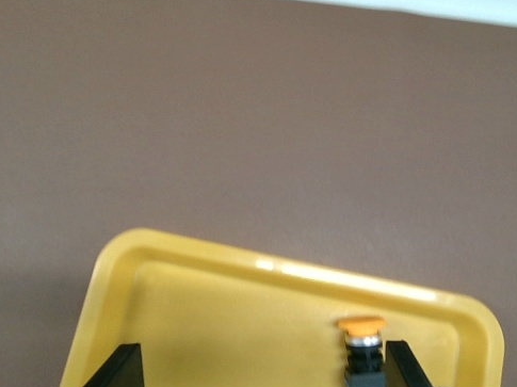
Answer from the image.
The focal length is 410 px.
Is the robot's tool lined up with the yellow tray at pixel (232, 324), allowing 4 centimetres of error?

Nope

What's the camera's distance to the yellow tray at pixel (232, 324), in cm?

Approximately 34.5 centimetres

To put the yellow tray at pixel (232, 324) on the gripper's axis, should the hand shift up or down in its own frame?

Down

